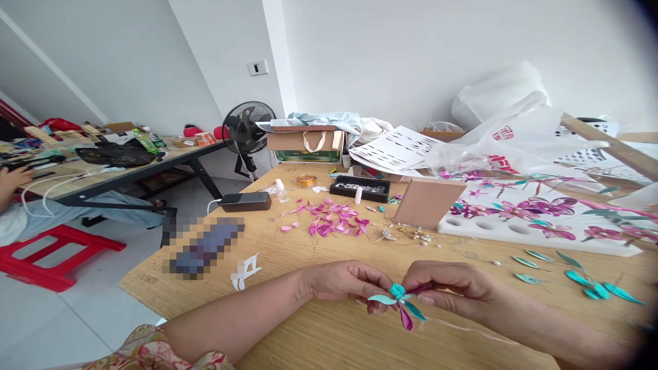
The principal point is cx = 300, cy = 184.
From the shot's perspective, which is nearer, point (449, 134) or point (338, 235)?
point (338, 235)

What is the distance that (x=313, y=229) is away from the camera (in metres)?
0.370

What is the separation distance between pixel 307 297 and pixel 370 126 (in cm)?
75.0

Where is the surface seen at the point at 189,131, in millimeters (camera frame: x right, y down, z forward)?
(-1095, -687, 1585)

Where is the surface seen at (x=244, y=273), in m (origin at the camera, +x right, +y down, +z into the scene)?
(-0.103, 0.219, 0.297)

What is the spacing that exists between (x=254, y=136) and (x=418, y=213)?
3.030 ft

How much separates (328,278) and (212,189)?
1.323 metres

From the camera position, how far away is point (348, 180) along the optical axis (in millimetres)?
539

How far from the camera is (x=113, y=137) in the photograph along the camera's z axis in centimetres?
159.3

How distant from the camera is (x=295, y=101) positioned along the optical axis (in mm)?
1101

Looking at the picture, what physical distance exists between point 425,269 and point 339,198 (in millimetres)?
305

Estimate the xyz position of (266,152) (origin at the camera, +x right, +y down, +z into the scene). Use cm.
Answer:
(-28.7, -35.4, 135.8)

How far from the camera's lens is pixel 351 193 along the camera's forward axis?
480 millimetres

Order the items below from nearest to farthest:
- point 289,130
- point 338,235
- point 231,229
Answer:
point 338,235
point 231,229
point 289,130

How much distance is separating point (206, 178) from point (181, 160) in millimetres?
270

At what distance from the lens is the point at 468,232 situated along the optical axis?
0.322 metres

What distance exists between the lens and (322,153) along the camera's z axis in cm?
68.4

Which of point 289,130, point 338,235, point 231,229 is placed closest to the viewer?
point 338,235

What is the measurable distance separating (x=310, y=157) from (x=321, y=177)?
7.00 inches

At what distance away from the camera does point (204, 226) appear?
358mm

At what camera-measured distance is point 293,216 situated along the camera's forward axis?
418mm

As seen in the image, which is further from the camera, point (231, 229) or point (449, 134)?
point (449, 134)
